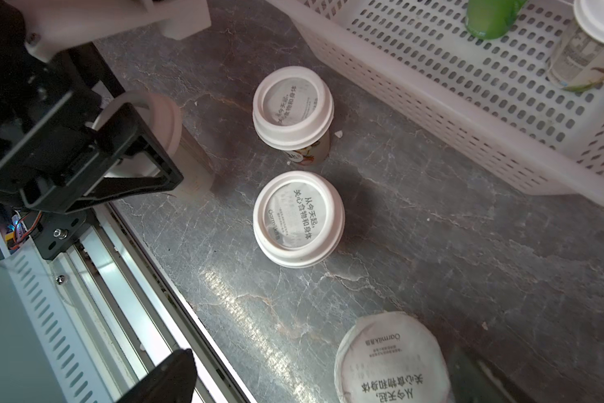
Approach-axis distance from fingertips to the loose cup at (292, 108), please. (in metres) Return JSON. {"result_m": 0.195}
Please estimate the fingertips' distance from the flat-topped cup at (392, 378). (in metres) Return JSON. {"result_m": 0.111}
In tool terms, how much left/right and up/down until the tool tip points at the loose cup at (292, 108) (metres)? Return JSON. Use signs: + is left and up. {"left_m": 0.026, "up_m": 0.052}
